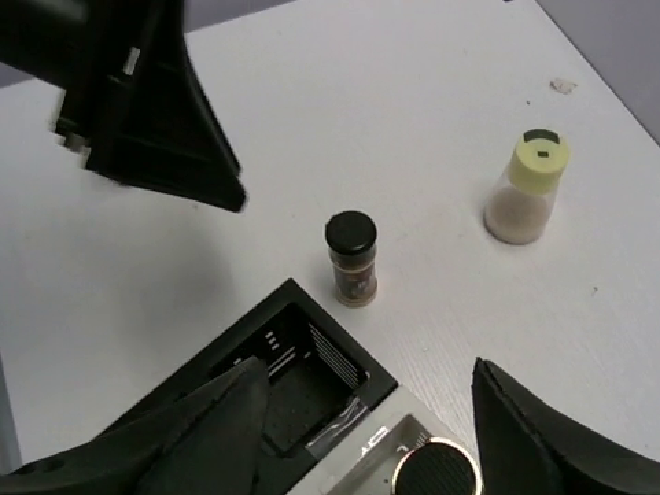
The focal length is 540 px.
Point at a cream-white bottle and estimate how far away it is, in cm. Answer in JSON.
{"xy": [519, 209], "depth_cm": 49.5}
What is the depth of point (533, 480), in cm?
9.2
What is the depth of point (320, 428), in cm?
33.3
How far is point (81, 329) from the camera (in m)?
0.49
